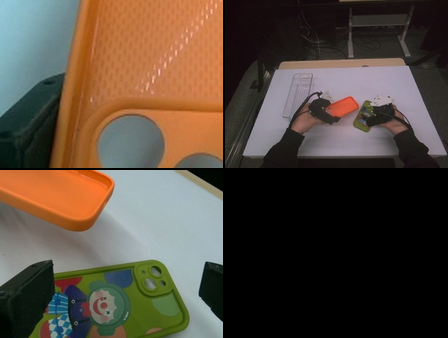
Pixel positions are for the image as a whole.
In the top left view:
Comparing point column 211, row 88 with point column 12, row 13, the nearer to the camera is point column 211, row 88.
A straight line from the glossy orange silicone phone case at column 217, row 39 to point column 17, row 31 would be 11.9 centimetres long.
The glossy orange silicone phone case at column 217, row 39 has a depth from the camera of 8.7 centimetres.
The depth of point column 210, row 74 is 8.3 centimetres.
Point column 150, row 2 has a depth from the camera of 9.5 centimetres.
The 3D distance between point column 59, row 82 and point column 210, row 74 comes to 3.8 centimetres.
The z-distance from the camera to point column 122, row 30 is 9.2 centimetres.
